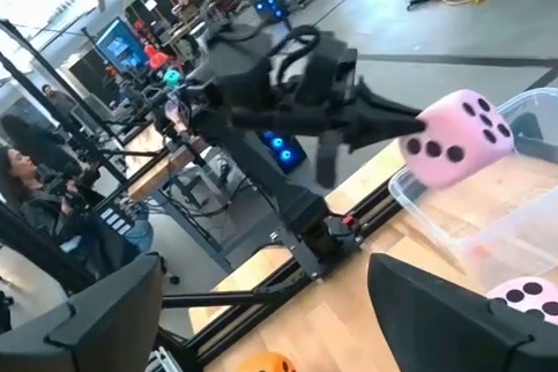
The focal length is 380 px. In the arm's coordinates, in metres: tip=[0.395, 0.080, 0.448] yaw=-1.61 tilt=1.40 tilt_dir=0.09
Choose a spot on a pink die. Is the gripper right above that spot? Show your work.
Pink die: pixel (466, 139)
Spot straight below the gripper: below the picture
Gap right in the picture ≈ 0.135 m
Gap up in the picture ≈ 0.272 m
Picture right, in the arm's axes = (cos(yaw), sin(yaw)) = (cos(-1.61), sin(-1.61)) = (-0.039, -0.999)
Picture up, in the arm's axes = (-sin(yaw), cos(yaw)) = (0.999, -0.039)
Move = gap right · picture right + gap up · picture up = 0.135 · (-0.039, -0.999) + 0.272 · (0.999, -0.039) = (0.266, -0.145) m
Goal = tip + move = (0.395, 0.080) + (0.266, -0.145) = (0.661, -0.065) m
Length of the move = √(0.266² + (-0.145)²) = 0.303 m
Lined up (within 0.02 m)? 0.303 ≥ 0.02, so no
